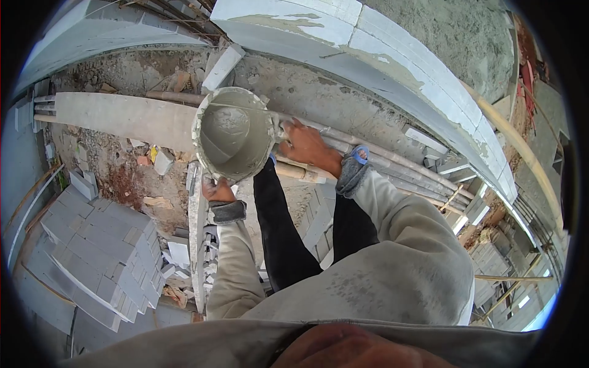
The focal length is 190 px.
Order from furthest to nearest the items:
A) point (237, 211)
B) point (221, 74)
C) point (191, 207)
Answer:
1. point (191, 207)
2. point (221, 74)
3. point (237, 211)

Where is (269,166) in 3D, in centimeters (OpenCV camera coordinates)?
(-8.3, -10.0, 82.4)

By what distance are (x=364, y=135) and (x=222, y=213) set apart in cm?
122.8

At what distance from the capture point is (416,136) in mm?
1190

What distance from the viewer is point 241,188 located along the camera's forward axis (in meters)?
1.453

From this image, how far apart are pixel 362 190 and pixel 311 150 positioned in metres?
0.136

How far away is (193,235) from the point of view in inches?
55.88

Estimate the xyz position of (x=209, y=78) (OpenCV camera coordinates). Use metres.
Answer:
(-0.384, -0.542, 0.748)

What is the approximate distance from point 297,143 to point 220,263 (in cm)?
33.3

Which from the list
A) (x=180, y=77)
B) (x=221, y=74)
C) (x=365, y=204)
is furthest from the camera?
(x=180, y=77)

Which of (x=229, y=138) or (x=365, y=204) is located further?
(x=229, y=138)

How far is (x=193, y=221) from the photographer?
1310mm

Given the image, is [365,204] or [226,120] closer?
[365,204]

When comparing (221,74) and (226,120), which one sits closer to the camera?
(226,120)

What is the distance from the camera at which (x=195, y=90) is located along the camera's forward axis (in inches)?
39.96

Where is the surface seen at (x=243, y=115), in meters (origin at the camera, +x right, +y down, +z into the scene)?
(-0.145, -0.237, 0.564)

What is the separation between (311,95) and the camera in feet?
3.541

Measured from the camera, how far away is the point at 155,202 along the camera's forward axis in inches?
57.91

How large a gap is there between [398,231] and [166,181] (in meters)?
1.665

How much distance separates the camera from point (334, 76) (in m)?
0.821

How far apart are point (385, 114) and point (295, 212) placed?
3.655 ft

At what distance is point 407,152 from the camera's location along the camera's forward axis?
55.00 inches

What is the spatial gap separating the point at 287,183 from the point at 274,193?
2.725 feet
